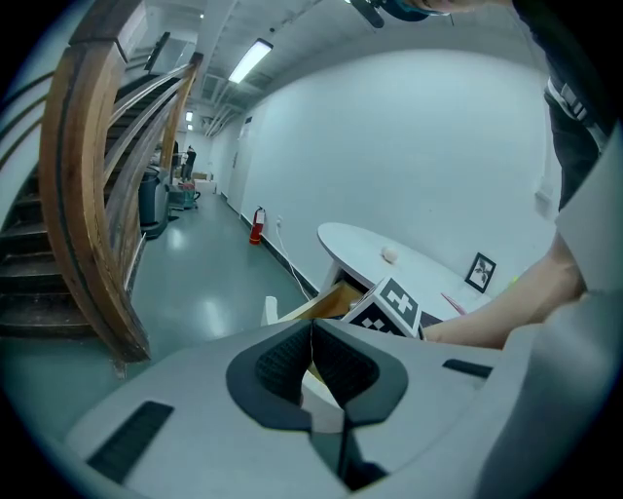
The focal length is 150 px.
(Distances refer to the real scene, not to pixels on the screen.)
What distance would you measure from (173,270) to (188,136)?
18.618ft

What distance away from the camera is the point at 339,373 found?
2.71 inches

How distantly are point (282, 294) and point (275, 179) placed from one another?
1.280 metres

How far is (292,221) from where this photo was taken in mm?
1449

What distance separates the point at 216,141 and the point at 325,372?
20.865ft

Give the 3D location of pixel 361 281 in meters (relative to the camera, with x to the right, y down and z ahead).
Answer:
(0.095, 0.065, 0.257)

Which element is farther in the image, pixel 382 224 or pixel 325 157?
pixel 325 157

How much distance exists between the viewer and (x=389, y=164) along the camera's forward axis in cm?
75.8

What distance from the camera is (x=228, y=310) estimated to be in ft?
2.981

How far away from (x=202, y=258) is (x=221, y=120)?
5.096 m

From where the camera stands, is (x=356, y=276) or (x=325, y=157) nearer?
(x=356, y=276)

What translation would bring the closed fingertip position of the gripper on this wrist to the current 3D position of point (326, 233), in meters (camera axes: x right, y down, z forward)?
(0.042, -0.089, 0.314)

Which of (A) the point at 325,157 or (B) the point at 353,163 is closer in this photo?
(B) the point at 353,163

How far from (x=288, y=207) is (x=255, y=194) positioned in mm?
882

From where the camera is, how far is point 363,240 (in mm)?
495

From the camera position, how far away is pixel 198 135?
12.312 ft

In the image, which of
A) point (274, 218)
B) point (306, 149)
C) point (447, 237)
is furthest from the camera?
point (274, 218)

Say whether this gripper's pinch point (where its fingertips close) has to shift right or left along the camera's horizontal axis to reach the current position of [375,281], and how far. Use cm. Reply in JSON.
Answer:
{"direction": "right", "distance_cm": 11.0}

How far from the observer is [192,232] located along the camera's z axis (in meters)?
1.618

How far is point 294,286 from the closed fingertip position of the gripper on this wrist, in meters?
1.316

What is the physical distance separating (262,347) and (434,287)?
0.441 meters

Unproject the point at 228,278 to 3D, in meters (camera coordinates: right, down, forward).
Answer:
(-0.713, 0.287, 1.189)

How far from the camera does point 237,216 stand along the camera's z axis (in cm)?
261.6

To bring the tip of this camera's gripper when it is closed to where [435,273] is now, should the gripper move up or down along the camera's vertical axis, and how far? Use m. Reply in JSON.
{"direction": "down", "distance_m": 0.046}

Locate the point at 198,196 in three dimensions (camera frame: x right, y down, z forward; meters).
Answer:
(-2.235, -0.990, 2.478)

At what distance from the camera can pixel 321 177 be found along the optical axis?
1149 mm

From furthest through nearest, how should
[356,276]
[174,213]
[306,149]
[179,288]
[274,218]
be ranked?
[174,213], [274,218], [306,149], [179,288], [356,276]
